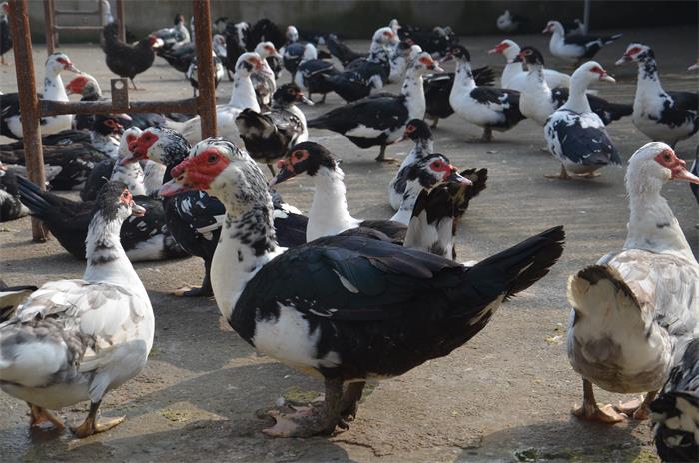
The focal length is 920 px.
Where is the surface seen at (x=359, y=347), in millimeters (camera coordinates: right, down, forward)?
(39, 436, 3459)

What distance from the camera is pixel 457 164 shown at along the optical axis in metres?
8.54

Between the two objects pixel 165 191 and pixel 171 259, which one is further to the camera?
pixel 171 259

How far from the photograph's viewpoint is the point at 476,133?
10227 millimetres

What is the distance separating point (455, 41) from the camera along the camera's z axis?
1595 cm

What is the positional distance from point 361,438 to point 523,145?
20.9 feet

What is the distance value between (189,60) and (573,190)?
7.89 metres

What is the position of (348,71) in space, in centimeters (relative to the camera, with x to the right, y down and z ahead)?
(-2, -205, 1177)

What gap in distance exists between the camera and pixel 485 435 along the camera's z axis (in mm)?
3598

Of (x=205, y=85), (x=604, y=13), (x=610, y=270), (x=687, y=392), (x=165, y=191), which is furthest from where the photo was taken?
(x=604, y=13)

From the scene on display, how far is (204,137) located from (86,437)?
9.56 feet

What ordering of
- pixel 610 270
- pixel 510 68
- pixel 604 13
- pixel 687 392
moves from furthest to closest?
pixel 604 13 > pixel 510 68 > pixel 610 270 > pixel 687 392

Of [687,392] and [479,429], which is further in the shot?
[479,429]

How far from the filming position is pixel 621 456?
343 cm

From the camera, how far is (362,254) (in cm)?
356

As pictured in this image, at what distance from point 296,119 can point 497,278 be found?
5.06 metres

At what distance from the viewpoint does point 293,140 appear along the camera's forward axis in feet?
26.3

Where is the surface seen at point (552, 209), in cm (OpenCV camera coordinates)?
(157, -17, 709)

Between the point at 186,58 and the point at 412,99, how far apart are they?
19.8 ft

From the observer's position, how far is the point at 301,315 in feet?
11.4

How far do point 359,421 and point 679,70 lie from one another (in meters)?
11.9

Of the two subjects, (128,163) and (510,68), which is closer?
(128,163)

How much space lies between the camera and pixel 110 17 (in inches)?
621
